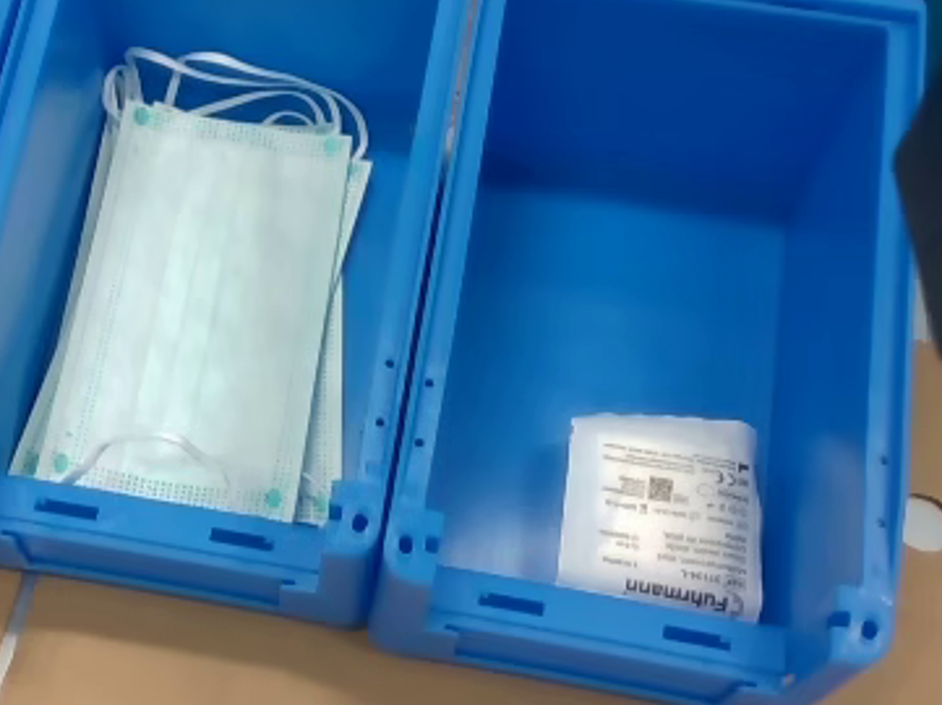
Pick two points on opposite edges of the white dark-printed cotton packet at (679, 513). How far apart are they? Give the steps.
Actual span ~ 6.9 cm
Opposite edges: (565, 502), (760, 522)
Apparent span = sqrt((760 - 565)**2 + (522 - 502)**2) = 196 px
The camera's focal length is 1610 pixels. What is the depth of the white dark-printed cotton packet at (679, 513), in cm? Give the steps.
Depth = focal length * actual span / apparent span = 1610 * 6.9 / 196 = 56.7 cm
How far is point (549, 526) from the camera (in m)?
0.599
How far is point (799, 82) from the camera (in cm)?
58.2
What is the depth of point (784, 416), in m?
0.594
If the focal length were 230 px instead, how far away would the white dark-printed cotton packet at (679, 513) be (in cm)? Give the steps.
Depth = focal length * actual span / apparent span = 230 * 6.9 / 196 = 8.1 cm
